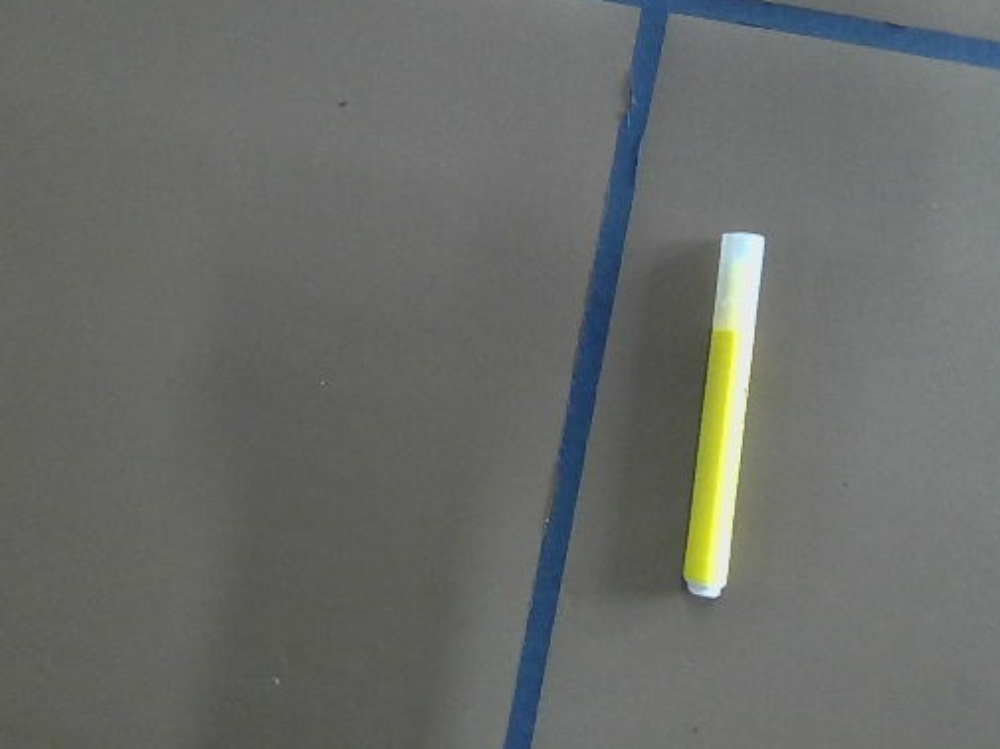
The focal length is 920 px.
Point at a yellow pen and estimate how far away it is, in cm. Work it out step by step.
Location: (709, 543)
Edge pixels: (703, 595), (744, 234)
Size in the image = √((744 - 703)² + (595 - 234)²) = 363 px
True size ≈ 13.1 cm
Distance from the camera = focal length · true size / size in the image = 920 · 13.1 / 363 = 33.2 cm
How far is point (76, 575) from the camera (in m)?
0.347
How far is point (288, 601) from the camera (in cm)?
34.6
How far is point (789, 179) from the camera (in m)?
0.342
